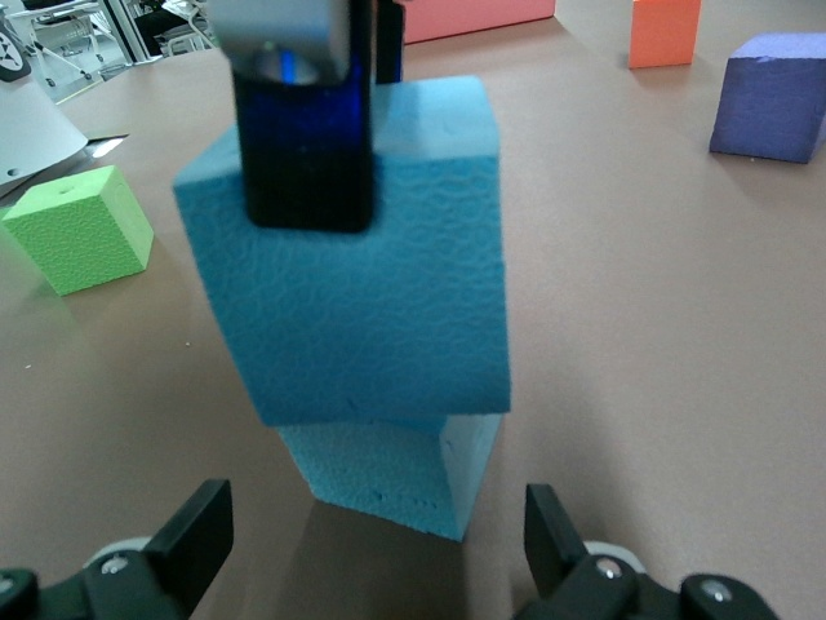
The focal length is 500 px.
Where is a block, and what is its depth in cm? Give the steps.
Pixel: (81, 226)
Opposite edges: (63, 178), (95, 285)
Size in pixels = √((95 − 63)² + (285 − 178)²) = 112 px
Actual size ≈ 7.6 cm
Depth = focal length × actual size / size in pixels = 500 × 7.6 / 112 = 33.9 cm
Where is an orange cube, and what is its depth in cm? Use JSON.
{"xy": [664, 25], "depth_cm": 48.3}
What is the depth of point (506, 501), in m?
0.176
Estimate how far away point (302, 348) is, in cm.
10.8
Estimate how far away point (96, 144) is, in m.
0.642
